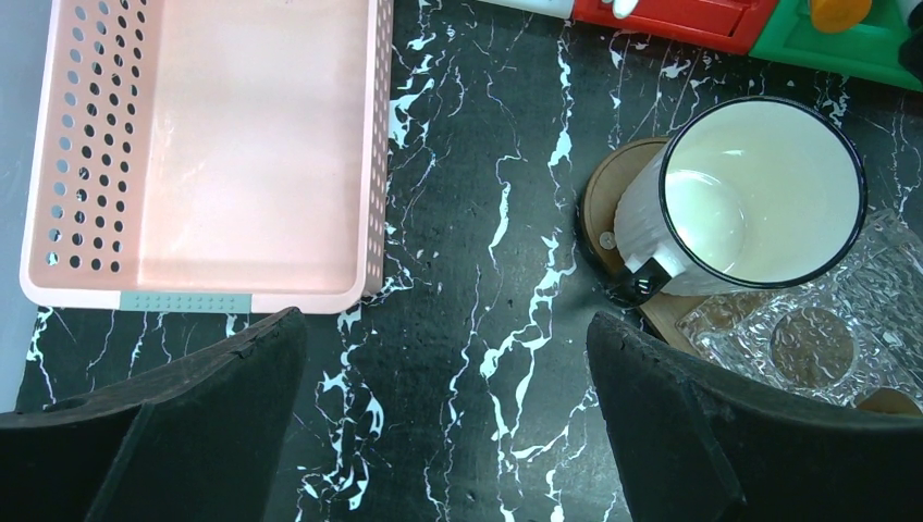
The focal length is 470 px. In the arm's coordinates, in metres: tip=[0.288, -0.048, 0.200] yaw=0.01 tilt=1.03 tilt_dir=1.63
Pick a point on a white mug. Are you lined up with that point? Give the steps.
White mug: pixel (741, 207)
Going straight down, the gripper lands at: (469, 329)
Offset right in the image: about 0.170 m
Offset up in the image: about 0.074 m
Image right, in the arm's axes = (cos(yaw), sin(yaw)) = (cos(0.01), sin(0.01)) = (1.000, 0.010)
Image up, in the arm's axes = (-sin(yaw), cos(yaw)) = (-0.010, 1.000)
Move = offset right * image right + offset up * image up = 0.170 * (1.000, 0.010) + 0.074 * (-0.010, 1.000) = (0.169, 0.076) m
Goal = tip + move = (0.288, -0.048) + (0.169, 0.076) = (0.457, 0.028) m
Distance to move = sqrt(0.169^2 + 0.076^2) = 0.185 m
Lined up (within 0.02 m)? 0.185 >= 0.02, so no
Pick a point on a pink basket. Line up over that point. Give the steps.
Pink basket: pixel (206, 190)
Going straight down, the gripper lands at: (469, 329)
Offset right in the image: about -0.202 m
Offset up in the image: about 0.105 m
Image right, in the arm's axes = (cos(yaw), sin(yaw)) = (cos(0.01), sin(0.01)) = (1.000, 0.010)
Image up, in the arm's axes = (-sin(yaw), cos(yaw)) = (-0.010, 1.000)
Move = offset right * image right + offset up * image up = -0.202 * (1.000, 0.010) + 0.105 * (-0.010, 1.000) = (-0.203, 0.103) m
Goal = tip + move = (0.288, -0.048) + (-0.203, 0.103) = (0.085, 0.055) m
Distance to move = sqrt((-0.203)^2 + 0.103^2) = 0.228 m
Already lined up (within 0.02 m)? 0.228 >= 0.02, so no
